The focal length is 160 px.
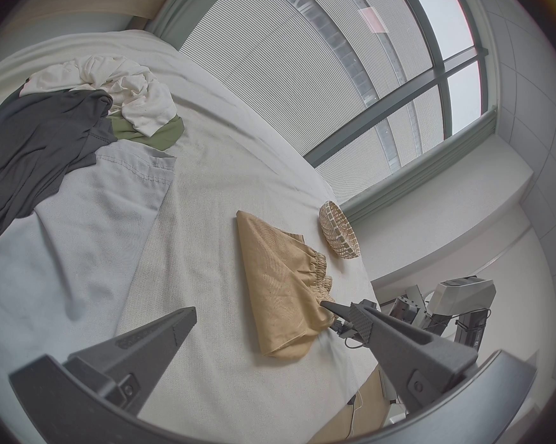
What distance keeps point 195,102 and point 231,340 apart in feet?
1.981

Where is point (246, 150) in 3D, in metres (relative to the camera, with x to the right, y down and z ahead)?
(-0.100, -0.232, 0.502)

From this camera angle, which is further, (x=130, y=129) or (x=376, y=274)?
(x=376, y=274)

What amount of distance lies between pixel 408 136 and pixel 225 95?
1663 millimetres

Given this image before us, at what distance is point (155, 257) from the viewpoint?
0.557 feet

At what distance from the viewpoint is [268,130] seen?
0.894 meters

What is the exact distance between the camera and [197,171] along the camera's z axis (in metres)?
0.296

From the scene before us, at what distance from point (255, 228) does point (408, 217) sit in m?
2.071

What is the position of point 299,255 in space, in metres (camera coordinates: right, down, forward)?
(0.053, 0.079, 0.385)

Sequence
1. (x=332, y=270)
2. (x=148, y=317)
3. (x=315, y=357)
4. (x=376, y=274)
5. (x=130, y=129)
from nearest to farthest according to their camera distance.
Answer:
(x=148, y=317)
(x=130, y=129)
(x=315, y=357)
(x=332, y=270)
(x=376, y=274)

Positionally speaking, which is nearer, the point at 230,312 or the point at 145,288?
the point at 145,288

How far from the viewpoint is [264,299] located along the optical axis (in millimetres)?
228

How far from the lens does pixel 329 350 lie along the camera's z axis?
32.6cm

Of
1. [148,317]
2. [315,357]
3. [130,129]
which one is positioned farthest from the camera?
[315,357]

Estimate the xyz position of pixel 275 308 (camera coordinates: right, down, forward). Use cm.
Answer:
(-0.2, 13.0, 22.9)

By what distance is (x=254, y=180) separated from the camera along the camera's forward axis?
17.80 inches

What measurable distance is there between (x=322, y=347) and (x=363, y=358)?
0.299m

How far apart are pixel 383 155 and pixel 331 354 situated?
1733 mm

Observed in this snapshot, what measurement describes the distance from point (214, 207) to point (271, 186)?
10.19 inches

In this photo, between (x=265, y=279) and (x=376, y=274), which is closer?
(x=265, y=279)

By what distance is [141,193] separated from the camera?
0.582ft

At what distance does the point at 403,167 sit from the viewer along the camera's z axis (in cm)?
151.1

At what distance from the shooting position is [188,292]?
182mm
